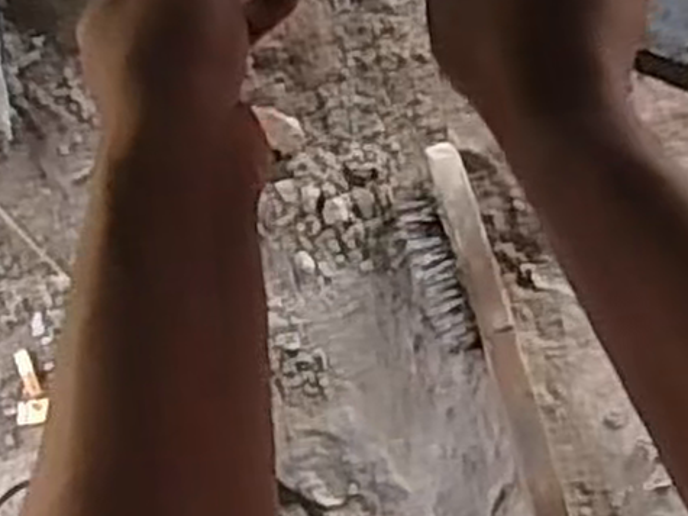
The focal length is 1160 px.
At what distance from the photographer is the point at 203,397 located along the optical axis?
355 mm

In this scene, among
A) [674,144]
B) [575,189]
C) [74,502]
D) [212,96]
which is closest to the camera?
[74,502]

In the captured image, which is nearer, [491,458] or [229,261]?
[229,261]

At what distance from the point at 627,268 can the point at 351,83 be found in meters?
0.386

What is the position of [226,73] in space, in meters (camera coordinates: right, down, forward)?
(-0.041, -0.065, 0.409)

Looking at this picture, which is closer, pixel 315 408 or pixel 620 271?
pixel 620 271

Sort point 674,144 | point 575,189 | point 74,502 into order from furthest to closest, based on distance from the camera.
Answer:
1. point 674,144
2. point 575,189
3. point 74,502

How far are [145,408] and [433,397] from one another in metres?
0.372

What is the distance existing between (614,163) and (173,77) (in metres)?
0.150

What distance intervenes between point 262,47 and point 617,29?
353 millimetres

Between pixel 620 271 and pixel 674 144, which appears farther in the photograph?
pixel 674 144

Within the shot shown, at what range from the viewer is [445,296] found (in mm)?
678

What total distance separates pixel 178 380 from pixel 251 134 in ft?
0.341

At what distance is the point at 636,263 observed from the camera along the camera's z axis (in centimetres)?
35.1

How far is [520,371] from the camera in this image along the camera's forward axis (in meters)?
0.663

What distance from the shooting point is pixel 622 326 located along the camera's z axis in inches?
14.05

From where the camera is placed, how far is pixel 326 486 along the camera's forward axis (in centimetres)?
69.4

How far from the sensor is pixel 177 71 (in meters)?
0.398

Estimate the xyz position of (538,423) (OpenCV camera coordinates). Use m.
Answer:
(0.111, 0.095, 0.663)

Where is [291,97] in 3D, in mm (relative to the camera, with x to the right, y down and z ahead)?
(-32, -98, 712)

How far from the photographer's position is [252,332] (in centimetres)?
38.4

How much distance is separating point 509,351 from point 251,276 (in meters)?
0.306

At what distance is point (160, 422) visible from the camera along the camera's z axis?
344 mm
